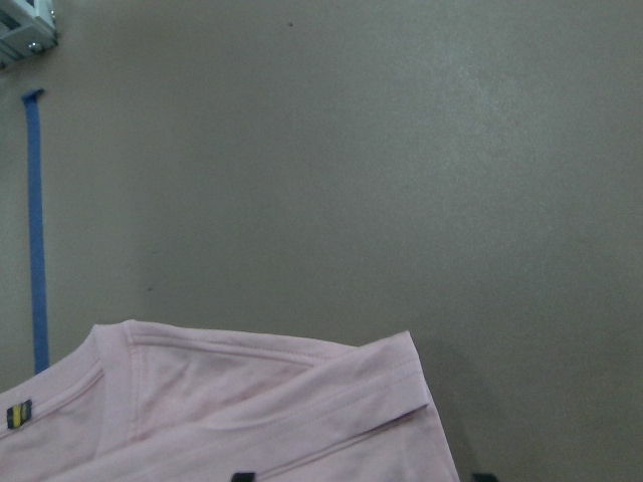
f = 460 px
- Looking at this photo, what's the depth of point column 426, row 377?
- 21.5 centimetres
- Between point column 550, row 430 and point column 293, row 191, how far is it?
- 16.6 centimetres
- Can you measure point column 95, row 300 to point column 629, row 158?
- 28.8 centimetres
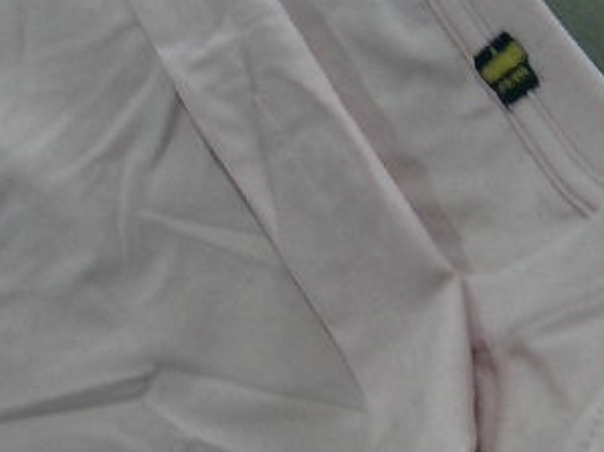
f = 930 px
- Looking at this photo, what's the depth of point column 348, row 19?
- 25.9 centimetres
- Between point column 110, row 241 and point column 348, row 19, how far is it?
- 9.4 centimetres
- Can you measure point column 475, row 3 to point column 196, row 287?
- 11.1 centimetres
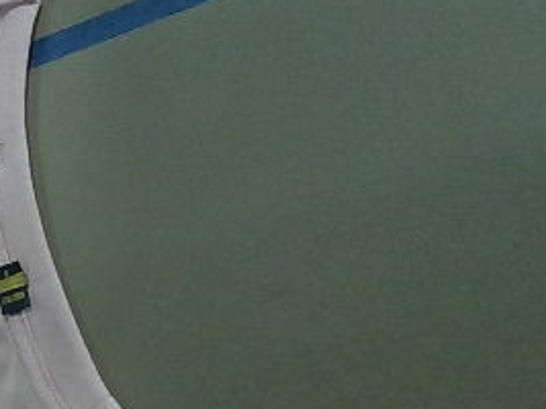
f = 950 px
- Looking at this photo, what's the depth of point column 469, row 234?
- 28.8 centimetres
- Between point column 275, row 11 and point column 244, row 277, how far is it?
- 8.8 centimetres
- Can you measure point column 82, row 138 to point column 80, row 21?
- 4.2 centimetres
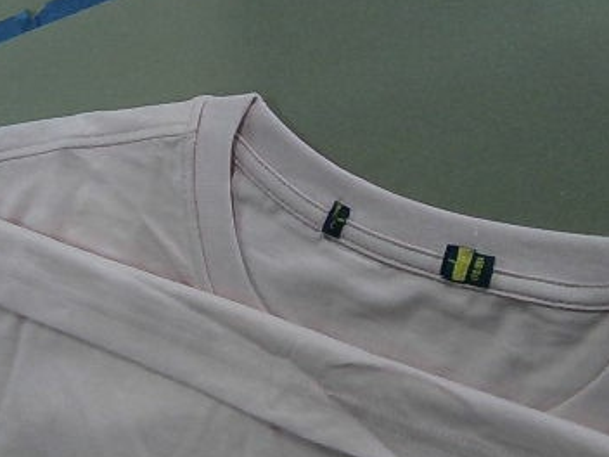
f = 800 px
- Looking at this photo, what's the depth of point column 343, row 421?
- 29.3 centimetres
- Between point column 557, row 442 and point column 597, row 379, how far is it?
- 2.4 centimetres
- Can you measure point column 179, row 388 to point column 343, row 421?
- 6.9 centimetres
